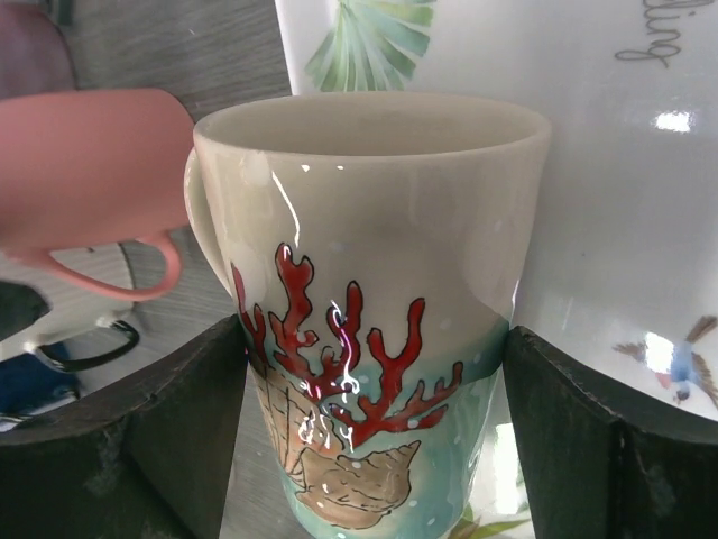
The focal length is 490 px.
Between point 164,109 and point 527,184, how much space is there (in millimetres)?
222

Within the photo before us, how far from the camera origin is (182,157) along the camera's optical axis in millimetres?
269

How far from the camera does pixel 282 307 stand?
11.4 cm

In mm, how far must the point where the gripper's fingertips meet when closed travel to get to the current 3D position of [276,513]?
263

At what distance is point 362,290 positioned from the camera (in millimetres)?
106

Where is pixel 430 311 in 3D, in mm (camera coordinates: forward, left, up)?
(110, -16, -10)

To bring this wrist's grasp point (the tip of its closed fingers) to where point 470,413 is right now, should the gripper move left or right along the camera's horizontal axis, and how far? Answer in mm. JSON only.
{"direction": "right", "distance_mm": 27}

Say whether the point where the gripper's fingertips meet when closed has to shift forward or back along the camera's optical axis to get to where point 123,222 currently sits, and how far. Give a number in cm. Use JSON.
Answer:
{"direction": "forward", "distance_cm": 11.3}

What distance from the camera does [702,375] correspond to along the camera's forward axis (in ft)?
0.460

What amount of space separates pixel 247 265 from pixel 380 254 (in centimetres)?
3.4

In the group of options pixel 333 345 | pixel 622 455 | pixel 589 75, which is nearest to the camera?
pixel 622 455

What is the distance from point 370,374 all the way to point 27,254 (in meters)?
0.207

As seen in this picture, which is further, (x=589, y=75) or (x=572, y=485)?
(x=589, y=75)

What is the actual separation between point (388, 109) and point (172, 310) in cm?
25.4

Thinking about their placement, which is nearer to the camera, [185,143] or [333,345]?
[333,345]

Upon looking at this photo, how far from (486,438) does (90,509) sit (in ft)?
0.554

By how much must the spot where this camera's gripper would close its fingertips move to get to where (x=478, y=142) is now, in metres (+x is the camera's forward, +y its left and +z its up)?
(0.004, -0.032, 0.061)

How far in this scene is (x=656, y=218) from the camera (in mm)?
136

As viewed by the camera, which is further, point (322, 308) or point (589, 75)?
point (589, 75)

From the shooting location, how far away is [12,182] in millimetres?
219

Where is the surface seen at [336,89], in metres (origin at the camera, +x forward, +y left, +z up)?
(0.197, 0.009, 0.073)

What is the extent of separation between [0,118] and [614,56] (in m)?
0.248

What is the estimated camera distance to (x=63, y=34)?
336mm

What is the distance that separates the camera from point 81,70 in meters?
0.337

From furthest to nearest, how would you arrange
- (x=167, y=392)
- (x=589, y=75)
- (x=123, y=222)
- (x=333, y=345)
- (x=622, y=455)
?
1. (x=123, y=222)
2. (x=589, y=75)
3. (x=333, y=345)
4. (x=167, y=392)
5. (x=622, y=455)

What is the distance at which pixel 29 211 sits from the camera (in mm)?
227

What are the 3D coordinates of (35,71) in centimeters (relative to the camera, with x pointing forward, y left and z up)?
(32.7, 20.9, 12.8)
